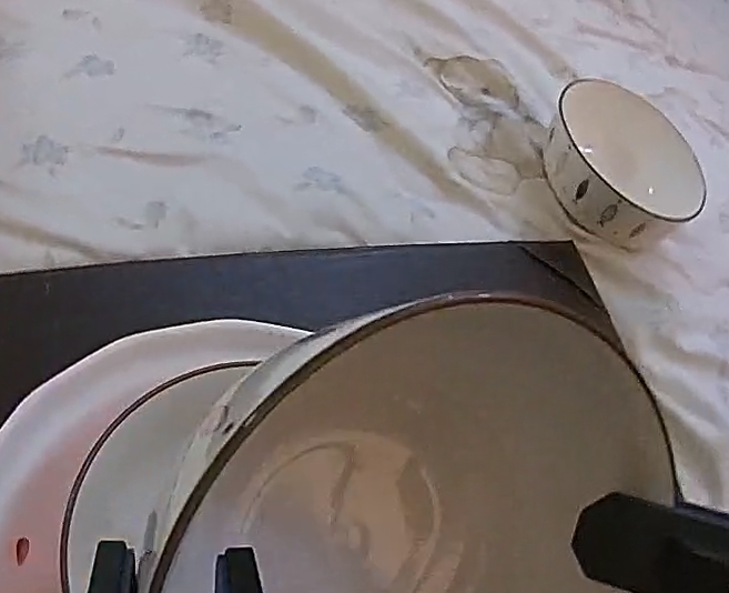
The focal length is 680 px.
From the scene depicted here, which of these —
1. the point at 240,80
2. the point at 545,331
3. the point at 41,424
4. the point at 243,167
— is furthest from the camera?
the point at 240,80

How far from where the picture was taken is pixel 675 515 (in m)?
0.128

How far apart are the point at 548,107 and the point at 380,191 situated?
18.5 cm

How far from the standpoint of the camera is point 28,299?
0.262 meters

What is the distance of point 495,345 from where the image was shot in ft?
0.531

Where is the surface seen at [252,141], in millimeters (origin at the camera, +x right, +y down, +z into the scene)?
(-58, -86, 367)

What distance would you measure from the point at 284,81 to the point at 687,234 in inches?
11.95

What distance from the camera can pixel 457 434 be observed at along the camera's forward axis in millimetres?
165

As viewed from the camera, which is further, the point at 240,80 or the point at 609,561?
the point at 240,80

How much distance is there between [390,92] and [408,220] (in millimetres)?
110

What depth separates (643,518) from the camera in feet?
0.431

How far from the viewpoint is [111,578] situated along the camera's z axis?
94mm

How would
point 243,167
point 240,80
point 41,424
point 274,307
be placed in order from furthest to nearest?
1. point 240,80
2. point 243,167
3. point 274,307
4. point 41,424

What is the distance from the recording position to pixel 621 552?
0.439 feet

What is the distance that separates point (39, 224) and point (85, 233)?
0.88 inches

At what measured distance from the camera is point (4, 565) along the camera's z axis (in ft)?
0.560

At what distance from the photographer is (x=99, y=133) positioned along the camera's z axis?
33.2cm

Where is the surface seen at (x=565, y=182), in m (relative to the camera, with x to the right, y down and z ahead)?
(0.128, -0.072, 0.413)

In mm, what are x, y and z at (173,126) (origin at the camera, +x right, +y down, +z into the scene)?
(-99, -94, 354)

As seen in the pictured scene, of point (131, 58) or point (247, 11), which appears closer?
point (131, 58)

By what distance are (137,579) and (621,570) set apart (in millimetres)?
101

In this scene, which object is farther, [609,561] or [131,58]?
[131,58]

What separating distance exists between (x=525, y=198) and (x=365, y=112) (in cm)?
11.3
